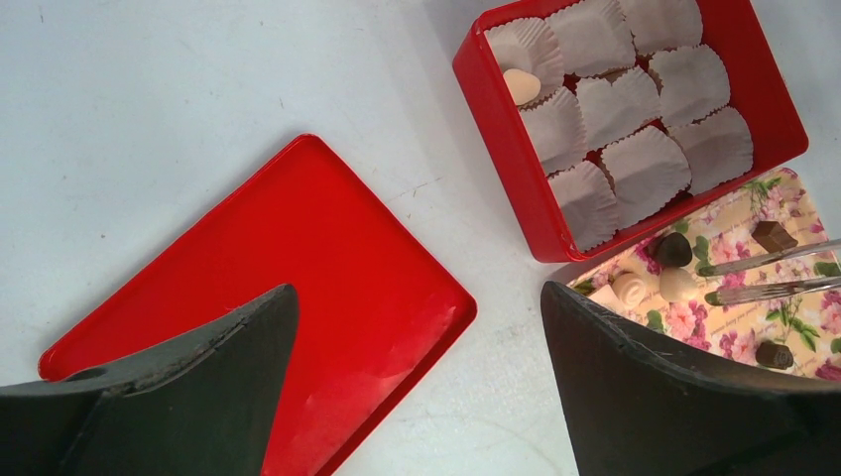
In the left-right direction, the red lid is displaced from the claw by 91 millimetres to the left.
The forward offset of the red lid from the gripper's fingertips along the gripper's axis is 135 millimetres.
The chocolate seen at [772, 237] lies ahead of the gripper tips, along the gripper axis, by 173 millimetres.
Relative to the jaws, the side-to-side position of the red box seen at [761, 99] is 309 millimetres to the right.
